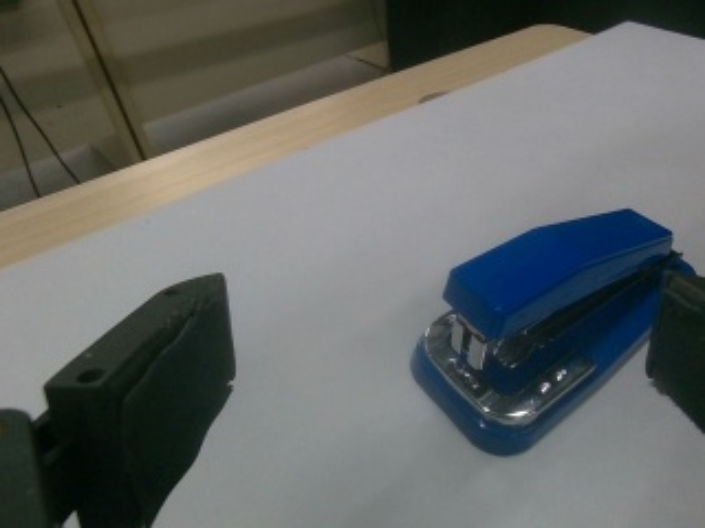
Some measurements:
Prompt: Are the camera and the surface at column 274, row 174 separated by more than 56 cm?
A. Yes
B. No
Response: B

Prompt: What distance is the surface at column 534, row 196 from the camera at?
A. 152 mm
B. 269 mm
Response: B

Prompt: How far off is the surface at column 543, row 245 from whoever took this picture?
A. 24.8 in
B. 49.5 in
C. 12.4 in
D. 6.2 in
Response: D

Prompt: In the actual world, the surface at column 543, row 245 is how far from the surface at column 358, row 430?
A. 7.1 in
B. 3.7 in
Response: B

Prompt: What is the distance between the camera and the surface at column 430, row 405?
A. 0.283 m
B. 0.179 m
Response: B

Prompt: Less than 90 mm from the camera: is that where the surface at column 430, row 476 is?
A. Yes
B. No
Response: B

